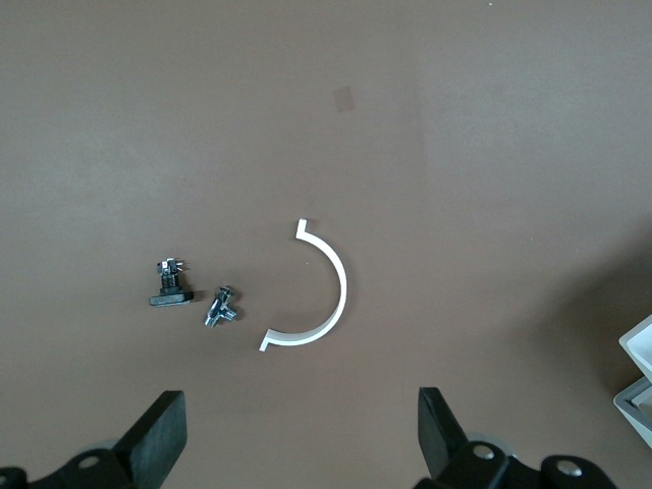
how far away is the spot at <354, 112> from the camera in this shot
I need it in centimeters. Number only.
51.4
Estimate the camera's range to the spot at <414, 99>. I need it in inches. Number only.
20.0
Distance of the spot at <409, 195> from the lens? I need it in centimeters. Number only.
52.8
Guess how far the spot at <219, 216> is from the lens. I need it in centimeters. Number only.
54.6
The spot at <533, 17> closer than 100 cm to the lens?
yep
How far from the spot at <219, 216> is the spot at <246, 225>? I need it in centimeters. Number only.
3.9
